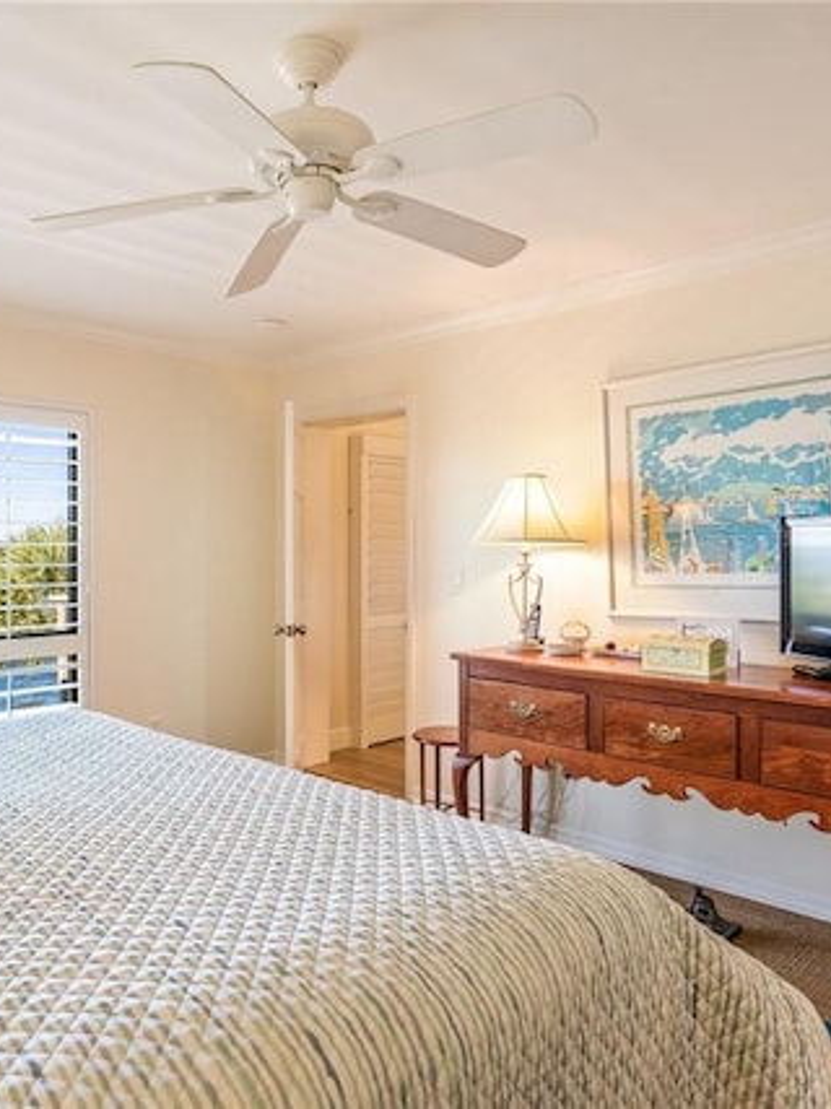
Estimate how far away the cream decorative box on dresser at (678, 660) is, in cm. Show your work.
Edges: (639, 656), (727, 658)
Physical size ≈ 29.2 cm
Size in pixels = √((727 − 639)² + (658 − 656)²) = 88 px
Focal length ≈ 840 px
Distance from the camera = focal length × physical size ÷ size in pixels = 840 × 29.2 ÷ 88 = 278.7 cm
